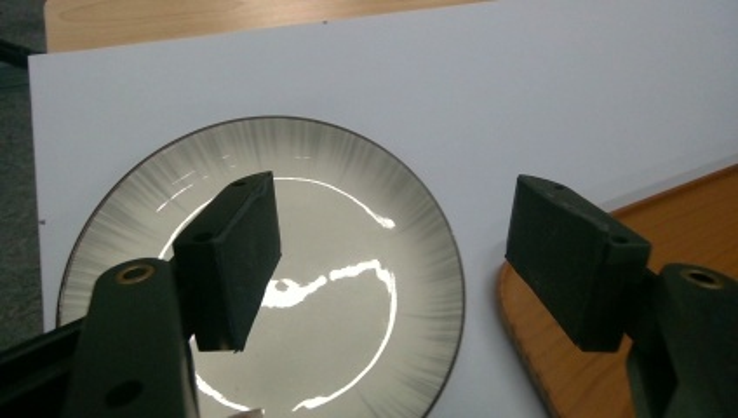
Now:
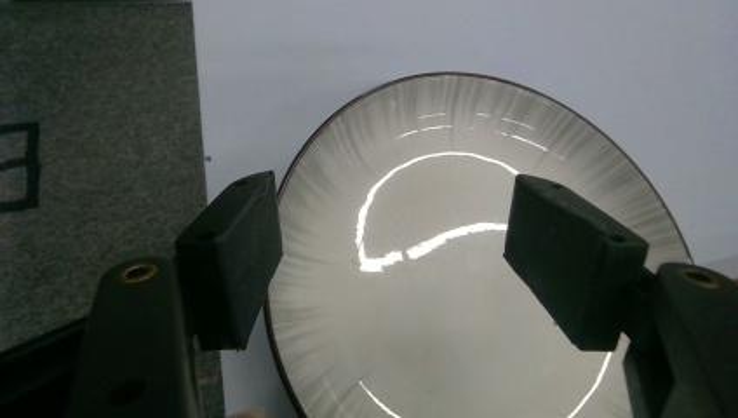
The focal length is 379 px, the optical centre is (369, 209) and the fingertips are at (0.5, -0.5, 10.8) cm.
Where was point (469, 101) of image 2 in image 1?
[268, 137]
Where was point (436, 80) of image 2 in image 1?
[229, 127]
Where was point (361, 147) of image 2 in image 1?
[170, 190]
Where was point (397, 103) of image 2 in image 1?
[198, 150]
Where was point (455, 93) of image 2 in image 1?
[252, 133]
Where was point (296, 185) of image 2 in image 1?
[97, 232]
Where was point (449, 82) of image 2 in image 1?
[243, 126]
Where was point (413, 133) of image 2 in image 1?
[222, 172]
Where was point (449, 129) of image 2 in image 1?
[257, 162]
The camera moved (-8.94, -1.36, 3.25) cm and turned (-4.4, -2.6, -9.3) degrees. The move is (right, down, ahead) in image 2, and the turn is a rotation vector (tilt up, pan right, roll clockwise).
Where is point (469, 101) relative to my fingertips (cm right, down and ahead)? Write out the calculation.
In image 1: (268, 137)
Lens distortion: small
Corrected for the turn = (268, 137) rotated by (4.4, 2.6, 9.3) degrees = (300, 93)
Disparity in x = 300 − 469 = -169 px
Pixels from centre = 300 − 369 = -69 px
Depth = (focal length × move right − pixels from centre × move ahead) ÷ disparity = (379 × (-8.94) − (-69) × 3.25) ÷ (-169) = (-3388.26 − (-224.25)) ÷ (-169) = -3164.01 ÷ (-169) = 18.7 cm
Right of the camera = (x − centre x) × depth ÷ focal length = (469 − 369) × 18.7 ÷ 379 = 4.9 cm
Down from the camera = (y − centre y) × depth ÷ focal length = (101 − 209) × 18.7 ÷ 379 = -5.3 cm
Offset = (right, down, depth) − fingertips = (4.9, -5.3, 18.7) − (0.5, -0.5, 10.8) = (4.4, -4.8, 7.9) cm
Would the fingertips close on that exact spot? no
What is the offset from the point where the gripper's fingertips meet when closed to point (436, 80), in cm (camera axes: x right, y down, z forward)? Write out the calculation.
In image 1: (229, 127)
Lens distortion: small
Corrected for the turn = (229, 127) rotated by (4.4, 2.6, 9.3) degrees = (263, 77)
Disparity in x = 263 − 436 = -173 px
Pixels from centre = 263 − 369 = -106 px
Depth = (focal length × move right − pixels from centre × move ahead) ÷ disparity = (379 × (-8.94) − (-106) × 3.25) ÷ (-173) = (-3388.26 − (-344.5)) ÷ (-173) = -3043.76 ÷ (-173) = 17.6 cm
Right of the camera = (x − centre x) × depth ÷ focal length = (436 − 369) × 17.6 ÷ 379 = 3.1 cm
Down from the camera = (y − centre y) × depth ÷ focal length = (80 − 209) × 17.6 ÷ 379 = -6.0 cm
Offset = (right, down, depth) − fingertips = (3.1, -6.0, 17.6) − (0.5, -0.5, 10.8) = (2.6, -5.5, 6.8) cm
Would the fingertips close on that exact spot? no
